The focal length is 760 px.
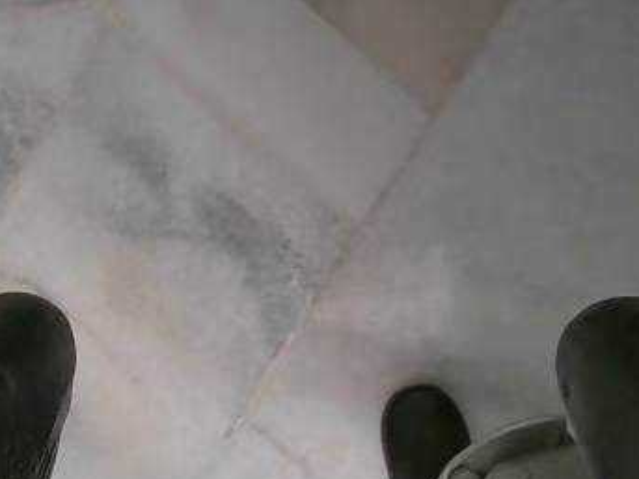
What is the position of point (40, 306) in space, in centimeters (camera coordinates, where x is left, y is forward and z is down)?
(3.6, 9.4, 0.9)

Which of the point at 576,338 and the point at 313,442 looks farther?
the point at 313,442

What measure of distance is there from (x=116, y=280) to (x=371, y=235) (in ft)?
0.685

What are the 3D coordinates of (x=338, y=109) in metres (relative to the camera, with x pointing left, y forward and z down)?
(-0.014, 0.618, -0.103)

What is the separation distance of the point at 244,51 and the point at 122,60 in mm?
102

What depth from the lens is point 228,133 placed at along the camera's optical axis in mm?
618

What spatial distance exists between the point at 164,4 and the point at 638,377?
23.94 inches

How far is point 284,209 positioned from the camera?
1.998 feet

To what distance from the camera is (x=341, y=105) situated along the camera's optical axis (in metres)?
0.618

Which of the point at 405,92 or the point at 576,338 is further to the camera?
the point at 405,92

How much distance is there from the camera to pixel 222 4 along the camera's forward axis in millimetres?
630

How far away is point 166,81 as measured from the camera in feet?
2.047

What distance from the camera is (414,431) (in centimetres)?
55.6

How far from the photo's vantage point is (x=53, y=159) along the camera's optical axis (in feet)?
2.032

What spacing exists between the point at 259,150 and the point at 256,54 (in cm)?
7.8

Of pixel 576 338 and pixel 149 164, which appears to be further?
pixel 149 164

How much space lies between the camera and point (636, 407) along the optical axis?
0.084m

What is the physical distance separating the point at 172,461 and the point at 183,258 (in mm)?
163

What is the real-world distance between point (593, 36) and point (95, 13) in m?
0.402

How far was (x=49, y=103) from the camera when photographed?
62.5cm

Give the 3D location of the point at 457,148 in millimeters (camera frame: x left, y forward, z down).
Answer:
(-107, 612, -71)
